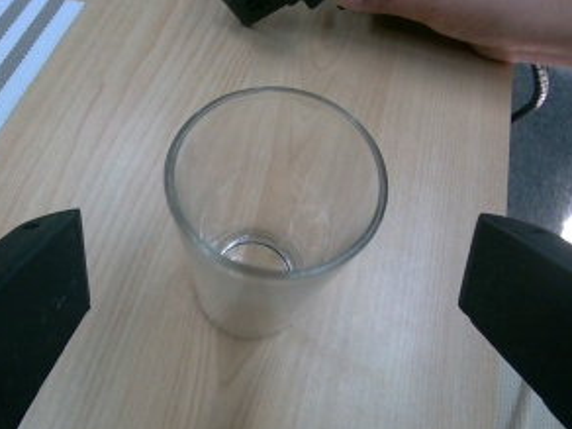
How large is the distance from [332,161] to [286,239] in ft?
0.242

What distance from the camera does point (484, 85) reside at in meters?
0.300

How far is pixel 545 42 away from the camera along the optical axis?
0.913 ft

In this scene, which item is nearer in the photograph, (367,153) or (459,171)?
(367,153)

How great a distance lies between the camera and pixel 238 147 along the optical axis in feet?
0.504

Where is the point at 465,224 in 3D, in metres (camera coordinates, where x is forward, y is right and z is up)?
(0.252, 0.100, -0.006)

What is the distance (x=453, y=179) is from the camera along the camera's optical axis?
26.4 centimetres

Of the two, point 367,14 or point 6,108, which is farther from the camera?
point 367,14

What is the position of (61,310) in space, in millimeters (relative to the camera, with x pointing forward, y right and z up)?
(81, -45, -19)

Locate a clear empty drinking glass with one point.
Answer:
[275,208]

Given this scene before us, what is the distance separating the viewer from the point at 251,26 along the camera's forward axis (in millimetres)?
295

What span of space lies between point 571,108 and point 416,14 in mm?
1084

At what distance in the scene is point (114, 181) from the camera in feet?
0.758

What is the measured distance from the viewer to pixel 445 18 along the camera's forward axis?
0.276 metres

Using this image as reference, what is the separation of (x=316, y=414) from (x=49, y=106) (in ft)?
0.751

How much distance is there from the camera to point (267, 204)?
19.7 cm

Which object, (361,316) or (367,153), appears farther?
(361,316)

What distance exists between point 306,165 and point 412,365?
118mm
